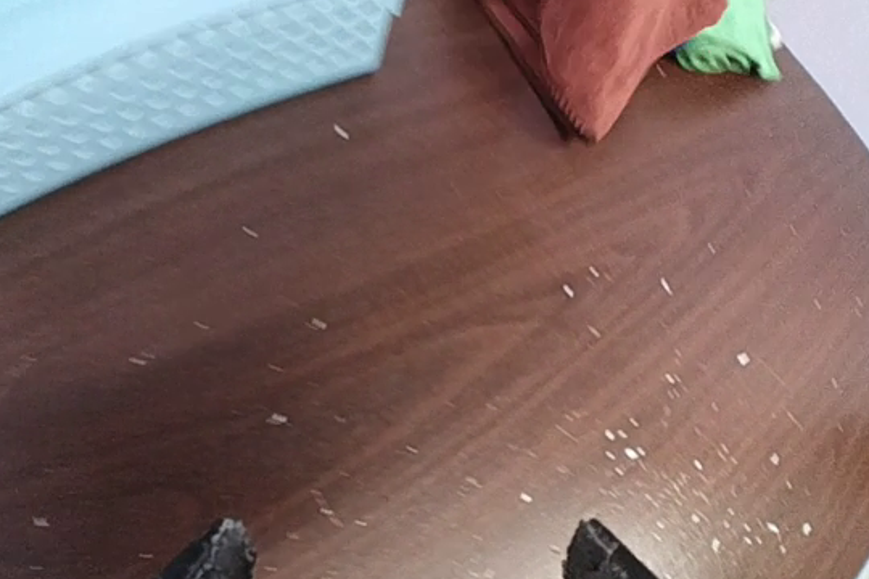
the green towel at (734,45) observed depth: 34.1 cm
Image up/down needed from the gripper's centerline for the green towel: up
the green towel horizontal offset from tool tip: right 25.6 cm
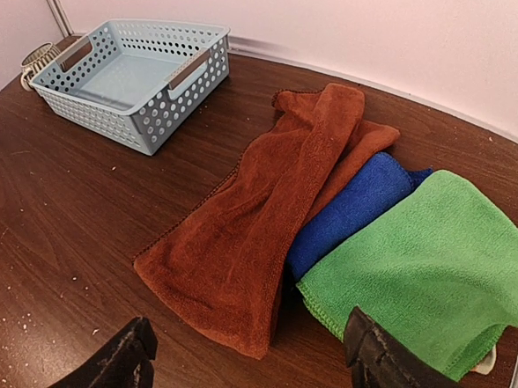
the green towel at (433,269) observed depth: 16.7 cm
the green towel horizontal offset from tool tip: right 12.5 cm
